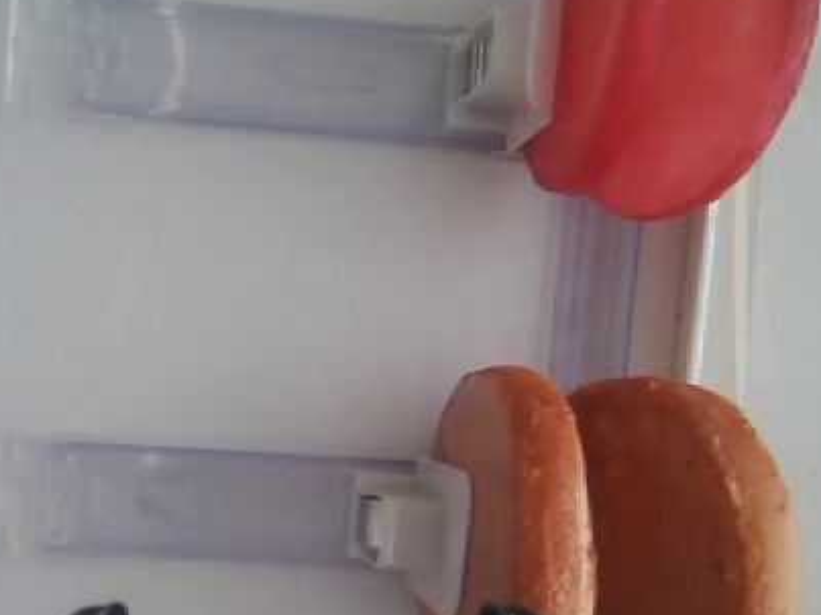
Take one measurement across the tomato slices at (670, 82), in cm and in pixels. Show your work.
Actual span ≈ 5.6 cm
Edges: (554, 57), (789, 109)
Span in pixels = √((789 - 554)² + (109 - 57)²) = 241 px
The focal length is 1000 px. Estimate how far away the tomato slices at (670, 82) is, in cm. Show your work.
Depth = focal length · actual span / span in pixels = 1000 · 5.6 / 241 = 23.2 cm
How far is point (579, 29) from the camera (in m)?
0.24
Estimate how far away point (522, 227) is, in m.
0.30
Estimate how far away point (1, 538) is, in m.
0.29
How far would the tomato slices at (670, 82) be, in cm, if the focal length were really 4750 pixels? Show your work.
Depth = focal length · actual span / span in pixels = 4750 · 5.6 / 241 = 110.4 cm
